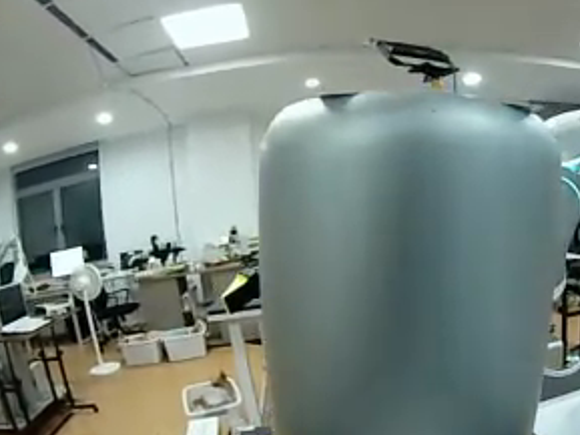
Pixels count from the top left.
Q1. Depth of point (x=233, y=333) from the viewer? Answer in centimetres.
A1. 169.3 cm

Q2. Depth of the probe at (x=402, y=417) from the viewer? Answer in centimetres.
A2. 6.1 cm

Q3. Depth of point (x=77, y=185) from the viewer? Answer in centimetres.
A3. 545.8 cm

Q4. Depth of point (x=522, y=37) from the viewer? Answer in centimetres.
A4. 330.0 cm

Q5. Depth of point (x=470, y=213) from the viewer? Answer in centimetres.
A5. 5.9 cm

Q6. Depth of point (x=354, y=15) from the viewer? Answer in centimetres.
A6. 306.3 cm

